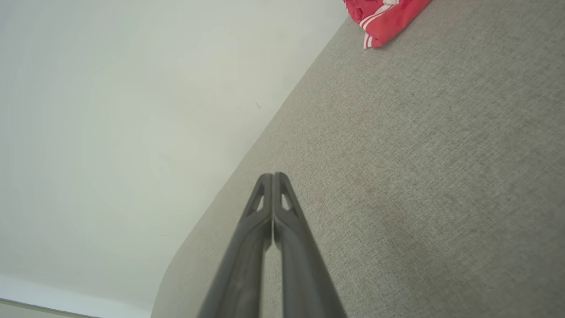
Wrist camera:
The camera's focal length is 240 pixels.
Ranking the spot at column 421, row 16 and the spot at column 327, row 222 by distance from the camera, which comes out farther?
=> the spot at column 421, row 16
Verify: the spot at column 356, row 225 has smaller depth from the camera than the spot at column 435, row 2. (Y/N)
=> Y
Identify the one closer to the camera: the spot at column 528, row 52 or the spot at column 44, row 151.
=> the spot at column 528, row 52
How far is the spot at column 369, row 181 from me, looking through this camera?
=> 194 millimetres
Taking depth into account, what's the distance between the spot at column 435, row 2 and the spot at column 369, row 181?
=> 199 millimetres
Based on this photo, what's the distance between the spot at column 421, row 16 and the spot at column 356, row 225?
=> 226 millimetres
